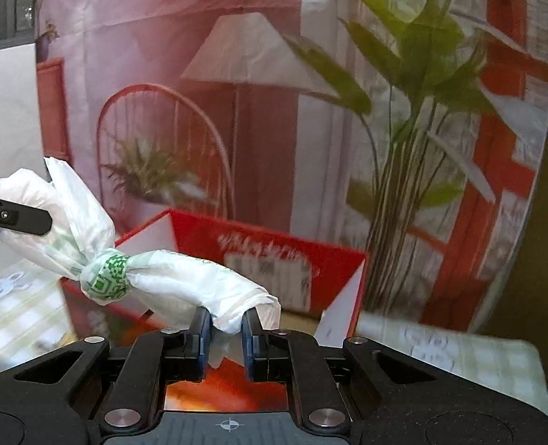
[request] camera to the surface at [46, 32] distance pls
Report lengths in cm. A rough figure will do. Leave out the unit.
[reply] 73
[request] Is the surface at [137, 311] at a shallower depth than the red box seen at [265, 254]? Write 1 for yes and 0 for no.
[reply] 1
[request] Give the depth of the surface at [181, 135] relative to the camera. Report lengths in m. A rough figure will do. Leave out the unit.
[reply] 0.64
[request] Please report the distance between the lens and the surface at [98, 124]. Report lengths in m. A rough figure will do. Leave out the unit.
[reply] 0.74
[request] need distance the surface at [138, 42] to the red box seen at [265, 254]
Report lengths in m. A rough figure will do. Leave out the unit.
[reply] 0.50
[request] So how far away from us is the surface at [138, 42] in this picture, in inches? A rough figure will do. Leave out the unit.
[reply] 24
